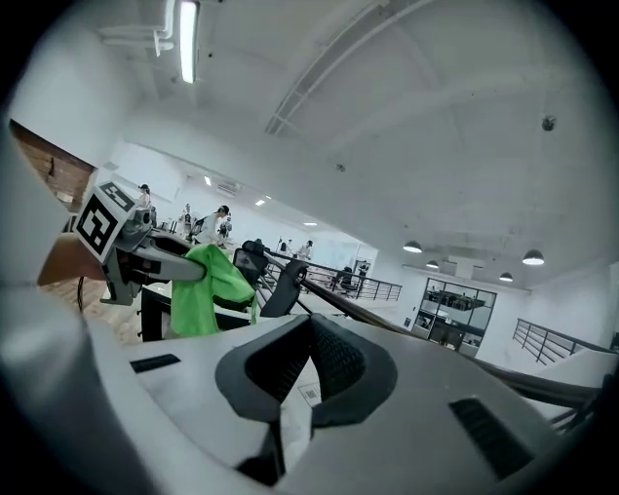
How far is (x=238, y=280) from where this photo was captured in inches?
8.54

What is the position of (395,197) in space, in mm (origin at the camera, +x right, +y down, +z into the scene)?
(2297, -1333, 3479)

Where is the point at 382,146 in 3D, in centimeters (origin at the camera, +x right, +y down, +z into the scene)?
(141.4, -194.2, 231.5)

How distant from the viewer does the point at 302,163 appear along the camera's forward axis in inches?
125.27

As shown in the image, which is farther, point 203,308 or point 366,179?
point 366,179

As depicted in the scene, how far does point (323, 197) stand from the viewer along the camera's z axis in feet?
12.132

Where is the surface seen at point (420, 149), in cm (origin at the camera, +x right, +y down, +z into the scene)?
(202.8, -177.2, 197.5)

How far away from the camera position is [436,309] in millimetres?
5720

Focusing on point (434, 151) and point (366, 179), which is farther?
point (366, 179)

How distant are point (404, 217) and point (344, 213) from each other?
197.6 centimetres

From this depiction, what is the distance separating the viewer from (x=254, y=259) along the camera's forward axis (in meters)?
2.024

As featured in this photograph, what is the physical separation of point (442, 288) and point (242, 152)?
31.195 ft

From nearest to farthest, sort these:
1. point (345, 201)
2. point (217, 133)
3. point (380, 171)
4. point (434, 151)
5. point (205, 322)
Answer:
point (205, 322) < point (434, 151) < point (217, 133) < point (380, 171) < point (345, 201)

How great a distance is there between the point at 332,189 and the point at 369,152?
136.7 centimetres

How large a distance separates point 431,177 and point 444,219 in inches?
67.33

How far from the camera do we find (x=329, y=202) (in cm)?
382.9

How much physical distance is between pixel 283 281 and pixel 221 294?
107.5 centimetres

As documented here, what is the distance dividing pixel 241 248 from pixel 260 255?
0.325 meters

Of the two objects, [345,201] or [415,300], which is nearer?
[345,201]

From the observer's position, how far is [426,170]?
2.304 meters

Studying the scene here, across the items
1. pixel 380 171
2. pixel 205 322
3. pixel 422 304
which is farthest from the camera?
pixel 422 304

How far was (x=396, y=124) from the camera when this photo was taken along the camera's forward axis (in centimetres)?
176.6

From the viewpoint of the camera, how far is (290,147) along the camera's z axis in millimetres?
2959
